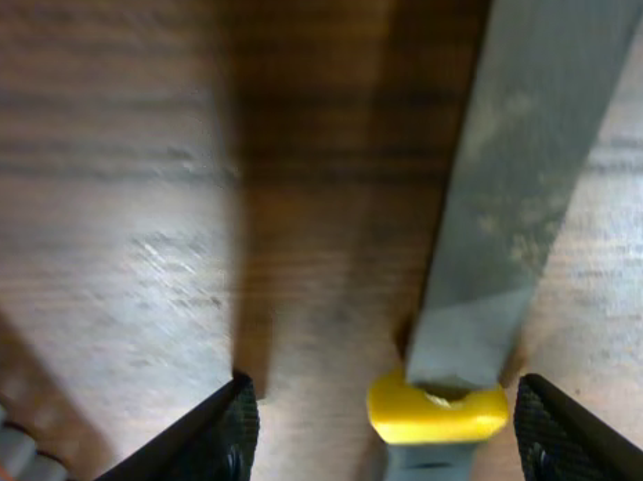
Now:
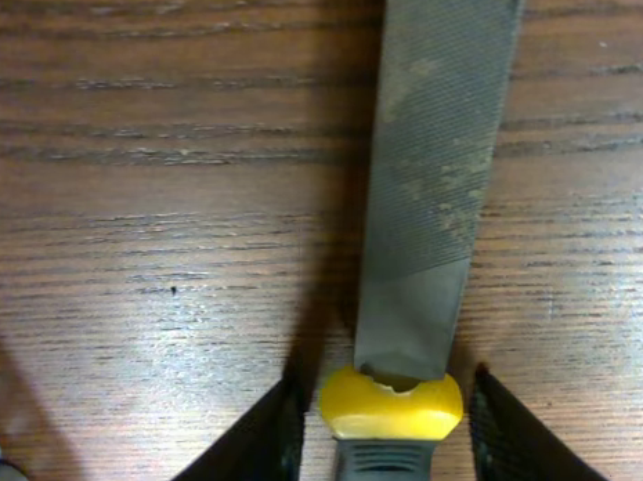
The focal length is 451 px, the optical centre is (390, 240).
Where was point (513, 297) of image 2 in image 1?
[559, 303]
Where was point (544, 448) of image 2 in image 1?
on the gripper
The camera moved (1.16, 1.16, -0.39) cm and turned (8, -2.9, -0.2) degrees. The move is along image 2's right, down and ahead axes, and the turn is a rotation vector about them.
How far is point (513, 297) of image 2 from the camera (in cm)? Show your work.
Same point in image 1: (559, 303)
Lens distortion: small
With the camera's turn undone = (559, 303) rotated by (-8, 2.9, 0.2) degrees = (591, 372)
Disparity in x = 591 − 513 = 78 px
Pixels from centre = 591 − 390 = 201 px
Depth = (focal length × move right − pixels from centre × move ahead) ÷ disparity = (451 × 1.16 − 201 × (-0.39)) ÷ 78 = (523.16 − (-78.39)) ÷ 78 = 601.55 ÷ 78 = 7.7 cm
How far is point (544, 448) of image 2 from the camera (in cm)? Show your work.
Same point in image 1: it moves with the camera, so can't triangulate
Depth by eye ≈ 6.3 cm
